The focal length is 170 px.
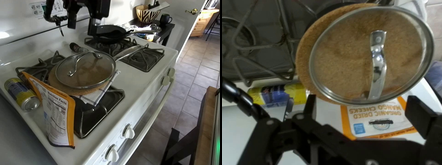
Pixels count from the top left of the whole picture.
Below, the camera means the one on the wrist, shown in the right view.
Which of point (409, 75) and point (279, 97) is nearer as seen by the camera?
point (409, 75)

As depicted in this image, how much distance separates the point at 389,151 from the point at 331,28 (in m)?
0.149

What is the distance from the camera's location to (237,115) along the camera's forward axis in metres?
0.453

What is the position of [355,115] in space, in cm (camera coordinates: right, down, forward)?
(4.6, 6.6, 33.1)

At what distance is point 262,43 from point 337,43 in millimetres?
211

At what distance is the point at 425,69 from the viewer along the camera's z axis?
0.779 feet

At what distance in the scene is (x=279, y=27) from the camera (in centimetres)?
33.5

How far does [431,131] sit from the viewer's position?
0.094 meters

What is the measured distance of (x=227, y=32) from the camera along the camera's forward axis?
324 mm

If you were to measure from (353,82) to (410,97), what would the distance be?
120mm

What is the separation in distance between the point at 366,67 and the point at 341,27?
0.245 ft

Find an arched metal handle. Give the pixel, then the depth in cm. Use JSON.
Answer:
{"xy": [378, 64], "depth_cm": 21.6}

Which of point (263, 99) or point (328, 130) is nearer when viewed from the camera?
point (328, 130)

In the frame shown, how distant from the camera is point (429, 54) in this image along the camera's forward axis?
8.83 inches

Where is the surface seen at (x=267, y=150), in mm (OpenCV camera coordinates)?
(-32, 34, 84)

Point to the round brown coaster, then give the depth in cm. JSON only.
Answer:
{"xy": [302, 52], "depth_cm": 21.8}

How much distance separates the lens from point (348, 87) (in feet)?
0.905

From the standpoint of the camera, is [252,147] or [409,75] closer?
[252,147]

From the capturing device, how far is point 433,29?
1.330 meters
